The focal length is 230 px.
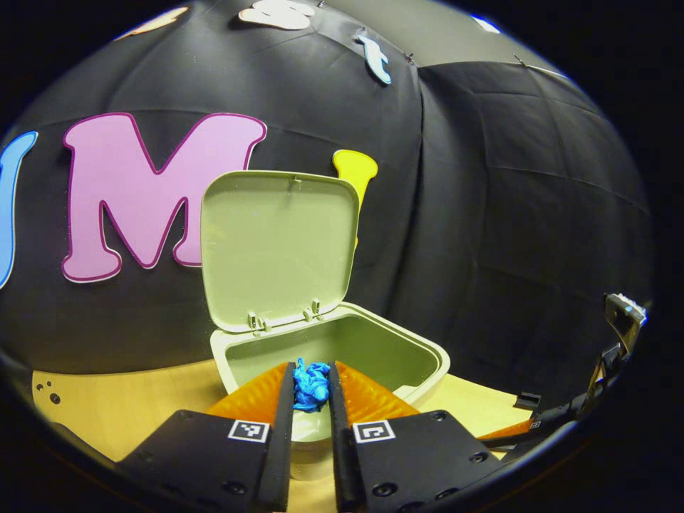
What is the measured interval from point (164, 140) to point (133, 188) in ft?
0.31

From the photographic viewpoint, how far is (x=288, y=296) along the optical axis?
253 mm

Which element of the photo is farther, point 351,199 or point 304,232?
point 351,199

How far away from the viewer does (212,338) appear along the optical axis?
19.2cm

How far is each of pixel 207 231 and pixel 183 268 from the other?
20.3 cm

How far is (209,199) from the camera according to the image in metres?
0.17

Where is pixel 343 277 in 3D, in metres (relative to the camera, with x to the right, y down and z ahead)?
(0.002, 0.031, 0.297)

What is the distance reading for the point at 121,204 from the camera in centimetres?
20.4

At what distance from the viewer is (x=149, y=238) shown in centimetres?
25.6

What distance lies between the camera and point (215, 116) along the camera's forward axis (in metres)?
0.26

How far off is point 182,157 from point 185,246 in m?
0.16

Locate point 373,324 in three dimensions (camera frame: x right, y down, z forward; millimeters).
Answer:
(41, 94, 267)

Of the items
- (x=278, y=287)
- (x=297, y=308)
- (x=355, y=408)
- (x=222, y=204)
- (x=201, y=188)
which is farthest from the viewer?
(x=201, y=188)

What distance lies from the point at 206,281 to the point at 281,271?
3.24 inches

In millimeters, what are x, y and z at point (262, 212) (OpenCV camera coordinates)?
(-76, -49, 208)

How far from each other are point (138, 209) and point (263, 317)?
26.2cm

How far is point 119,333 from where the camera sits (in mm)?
244

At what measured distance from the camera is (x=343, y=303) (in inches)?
12.08

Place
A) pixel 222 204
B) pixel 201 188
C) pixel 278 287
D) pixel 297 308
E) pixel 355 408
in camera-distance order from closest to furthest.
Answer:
1. pixel 355 408
2. pixel 222 204
3. pixel 278 287
4. pixel 297 308
5. pixel 201 188

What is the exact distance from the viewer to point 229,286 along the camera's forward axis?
20.6 cm

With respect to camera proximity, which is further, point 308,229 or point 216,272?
point 308,229

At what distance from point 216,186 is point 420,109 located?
668 millimetres

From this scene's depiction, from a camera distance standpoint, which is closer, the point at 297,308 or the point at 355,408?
the point at 355,408
